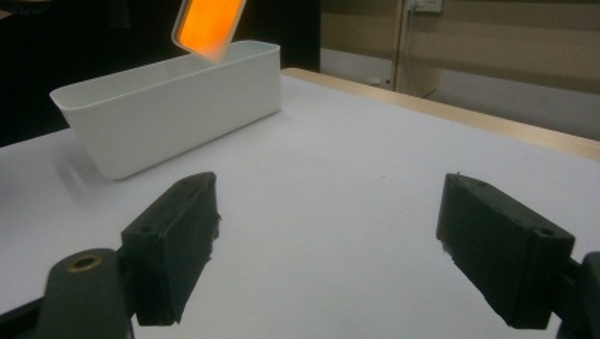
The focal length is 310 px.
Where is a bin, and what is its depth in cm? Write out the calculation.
Location: (170, 106)
Endpoints: (76, 136), (280, 84)
Apparent span = √((280 - 76)² + (136 - 84)²) = 211 px
Actual span ≈ 25.6 cm
Distance = focal length × actual span / apparent span = 310 × 25.6 / 211 = 37.6 cm
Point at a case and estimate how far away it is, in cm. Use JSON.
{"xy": [211, 26], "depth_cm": 38.0}
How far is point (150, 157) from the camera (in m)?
0.36
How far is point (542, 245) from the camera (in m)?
0.07
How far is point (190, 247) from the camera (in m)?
0.08
